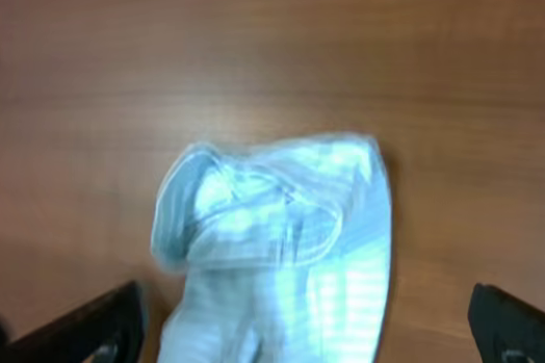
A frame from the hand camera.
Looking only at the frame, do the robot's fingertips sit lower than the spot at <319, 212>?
Yes
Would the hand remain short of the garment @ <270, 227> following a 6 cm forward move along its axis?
Yes
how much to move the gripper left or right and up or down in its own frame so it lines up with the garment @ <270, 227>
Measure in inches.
Left by 1.4 in and down by 2.8 in
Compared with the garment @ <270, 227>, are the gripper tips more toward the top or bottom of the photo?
Bottom
